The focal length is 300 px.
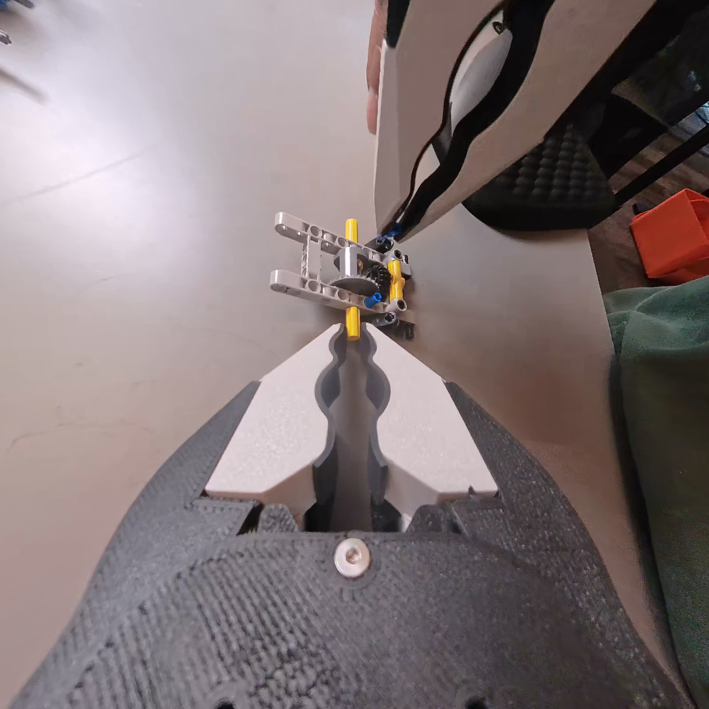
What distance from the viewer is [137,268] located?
14.4cm

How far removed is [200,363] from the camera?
139 mm

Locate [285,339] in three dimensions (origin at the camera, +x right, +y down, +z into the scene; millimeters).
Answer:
(-36, -8, 155)

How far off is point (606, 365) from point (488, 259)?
0.121 m

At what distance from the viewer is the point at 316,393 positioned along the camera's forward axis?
0.091 metres

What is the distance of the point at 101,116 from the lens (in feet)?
0.535

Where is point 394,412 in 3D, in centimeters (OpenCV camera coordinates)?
(1.1, 1.6, 8.5)

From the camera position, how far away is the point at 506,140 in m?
0.104

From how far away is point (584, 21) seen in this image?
8.1 centimetres

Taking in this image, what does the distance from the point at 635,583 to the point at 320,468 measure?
226 mm

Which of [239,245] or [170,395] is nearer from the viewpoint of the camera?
[170,395]

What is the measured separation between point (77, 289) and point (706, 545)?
0.325 m

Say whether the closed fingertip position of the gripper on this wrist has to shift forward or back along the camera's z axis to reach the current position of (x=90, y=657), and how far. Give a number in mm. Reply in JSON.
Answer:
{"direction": "back", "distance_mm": 112}

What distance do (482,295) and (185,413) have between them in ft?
0.641

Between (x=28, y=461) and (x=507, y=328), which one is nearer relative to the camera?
(x=28, y=461)

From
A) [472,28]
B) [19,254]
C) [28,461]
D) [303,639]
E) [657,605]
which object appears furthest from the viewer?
[657,605]

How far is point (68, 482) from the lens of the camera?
111 mm

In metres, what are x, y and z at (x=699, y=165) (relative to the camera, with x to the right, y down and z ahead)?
(2.828, -1.543, 2.435)

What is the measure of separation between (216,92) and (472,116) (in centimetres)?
18.1

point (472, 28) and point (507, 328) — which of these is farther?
point (507, 328)

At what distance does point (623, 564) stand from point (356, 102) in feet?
1.193

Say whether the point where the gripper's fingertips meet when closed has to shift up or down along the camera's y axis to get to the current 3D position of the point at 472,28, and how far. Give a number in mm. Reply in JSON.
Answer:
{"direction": "up", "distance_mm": 74}

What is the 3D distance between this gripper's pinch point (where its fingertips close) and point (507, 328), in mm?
120

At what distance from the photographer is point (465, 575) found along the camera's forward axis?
48 millimetres

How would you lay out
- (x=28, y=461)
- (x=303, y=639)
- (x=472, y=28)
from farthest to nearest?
(x=28, y=461) > (x=472, y=28) > (x=303, y=639)

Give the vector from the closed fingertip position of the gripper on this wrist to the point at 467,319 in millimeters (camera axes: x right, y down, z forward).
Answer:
(76, -9, 46)

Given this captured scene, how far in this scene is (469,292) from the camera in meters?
0.207
